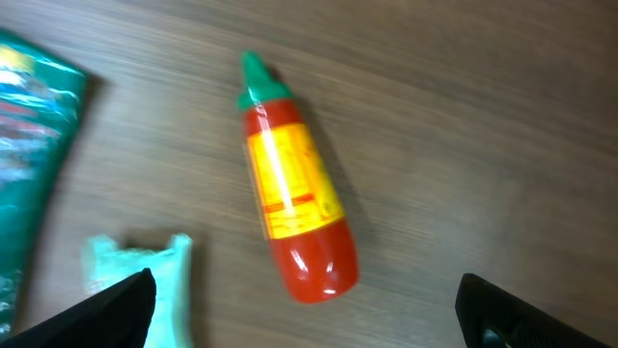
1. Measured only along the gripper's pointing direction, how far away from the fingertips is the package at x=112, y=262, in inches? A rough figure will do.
5
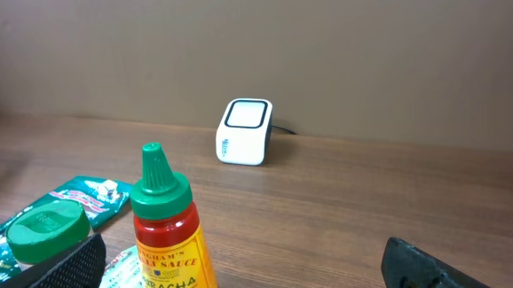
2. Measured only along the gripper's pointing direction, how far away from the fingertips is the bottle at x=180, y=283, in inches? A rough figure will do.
3
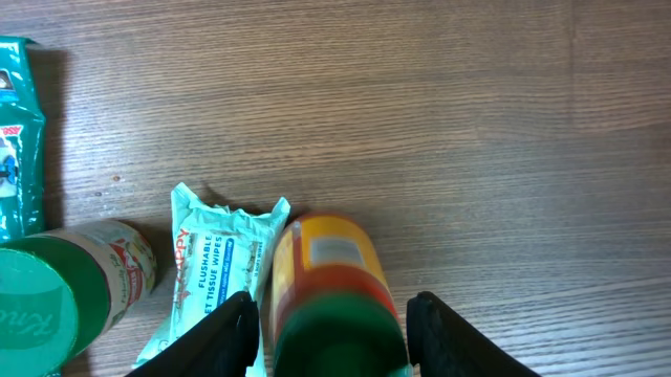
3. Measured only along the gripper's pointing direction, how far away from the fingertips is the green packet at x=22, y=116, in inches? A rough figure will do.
6
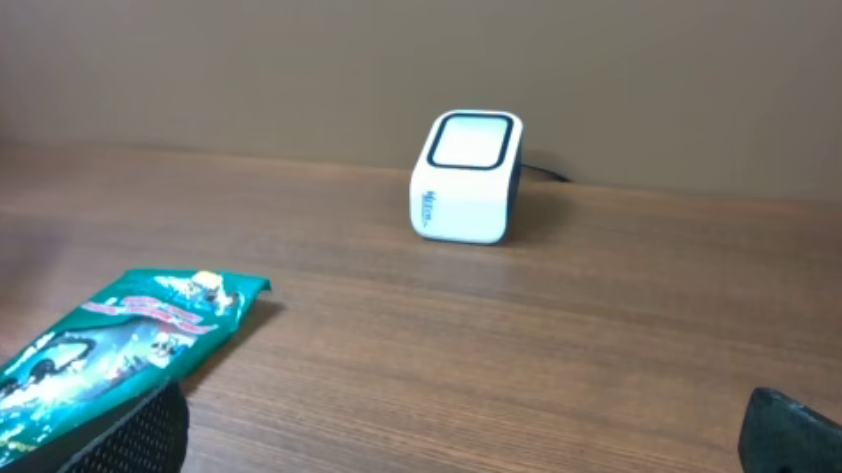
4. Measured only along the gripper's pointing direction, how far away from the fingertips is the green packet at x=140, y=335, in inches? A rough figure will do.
10
